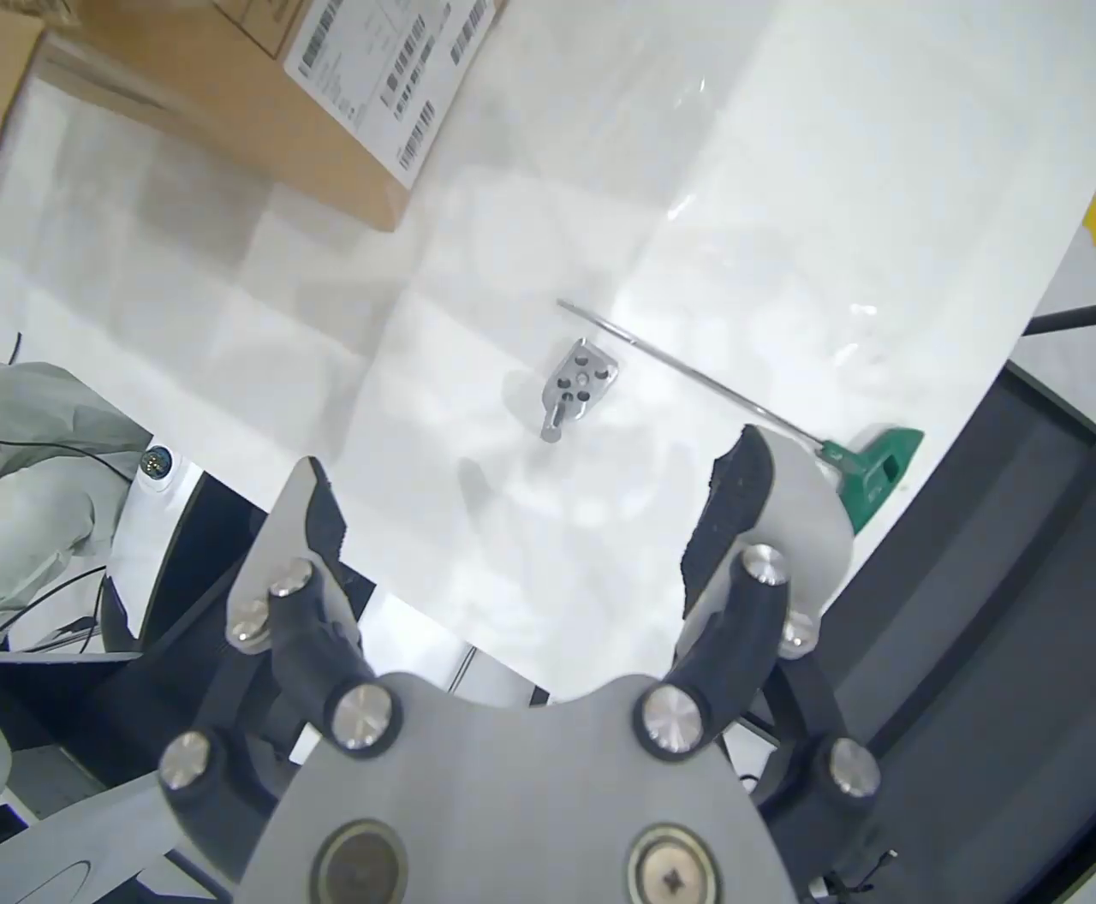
From the image, estimate how long the small perforated metal plate really is. Tell me briefly. My estimate is 5 centimetres.
Could you tell me whether the small perforated metal plate would fit into a gap 5.9 centimetres wide? yes
What's the length of the vector from the green handle @ (880, 463) to the small perforated metal plate @ (577, 386)? Tell me briefly. It's about 15 centimetres.
